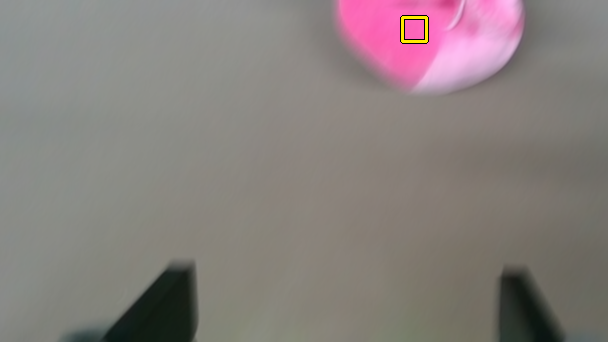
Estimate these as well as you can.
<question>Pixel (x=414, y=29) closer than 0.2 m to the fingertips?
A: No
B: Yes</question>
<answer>A</answer>
